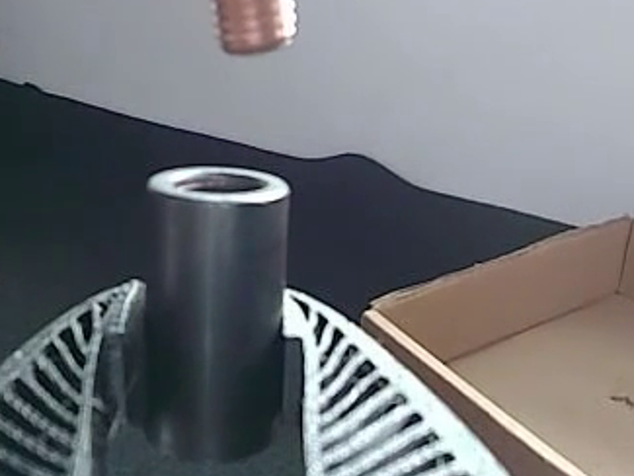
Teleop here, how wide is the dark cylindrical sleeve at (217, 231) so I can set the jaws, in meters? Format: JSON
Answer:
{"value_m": 0.019}
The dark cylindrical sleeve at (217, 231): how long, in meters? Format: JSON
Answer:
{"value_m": 0.041}
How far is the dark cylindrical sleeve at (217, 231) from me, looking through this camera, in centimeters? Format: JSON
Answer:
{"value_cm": 11.4}
